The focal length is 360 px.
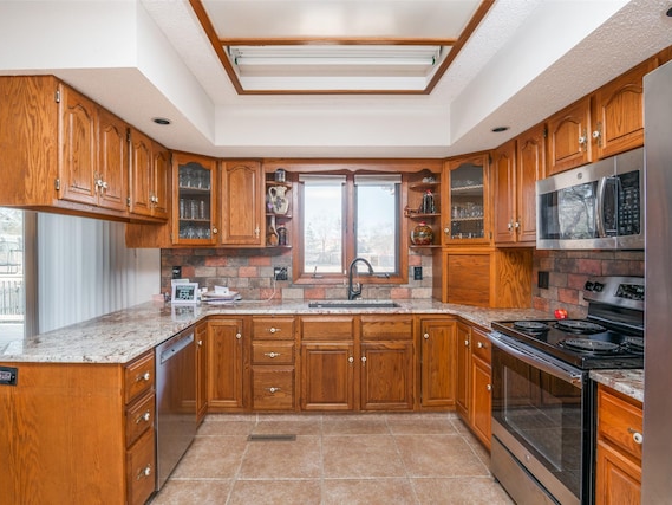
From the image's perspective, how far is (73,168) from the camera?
1804mm

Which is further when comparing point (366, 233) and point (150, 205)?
point (366, 233)

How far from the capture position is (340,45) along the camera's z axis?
2.07 meters

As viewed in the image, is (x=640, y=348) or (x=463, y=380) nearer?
(x=640, y=348)

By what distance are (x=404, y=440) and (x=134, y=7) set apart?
9.86 feet

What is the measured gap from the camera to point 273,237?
3.28m

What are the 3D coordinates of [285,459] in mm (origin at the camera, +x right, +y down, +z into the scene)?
(-336, 1357, 2348)

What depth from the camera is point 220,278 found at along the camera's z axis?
3458mm

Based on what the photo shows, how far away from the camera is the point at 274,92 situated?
2.56 meters

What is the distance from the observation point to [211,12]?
182cm

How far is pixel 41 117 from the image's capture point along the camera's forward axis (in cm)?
168

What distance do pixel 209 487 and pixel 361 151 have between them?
2605mm

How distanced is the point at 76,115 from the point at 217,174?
1387 mm

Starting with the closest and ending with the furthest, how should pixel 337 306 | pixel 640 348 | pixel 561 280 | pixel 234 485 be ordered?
pixel 640 348 → pixel 234 485 → pixel 561 280 → pixel 337 306

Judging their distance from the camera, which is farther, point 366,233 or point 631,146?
point 366,233

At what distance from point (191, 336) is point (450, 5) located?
253cm

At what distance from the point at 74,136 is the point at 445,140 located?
248 cm

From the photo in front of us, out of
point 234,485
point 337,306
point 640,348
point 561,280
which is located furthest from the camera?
point 337,306

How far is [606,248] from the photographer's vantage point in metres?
1.73

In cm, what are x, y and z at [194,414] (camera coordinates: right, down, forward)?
(-100, 114, 252)

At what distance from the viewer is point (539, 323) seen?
2129 mm

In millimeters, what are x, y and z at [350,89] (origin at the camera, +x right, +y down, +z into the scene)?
(97, -1147, 2530)

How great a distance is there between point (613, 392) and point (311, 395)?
6.72ft
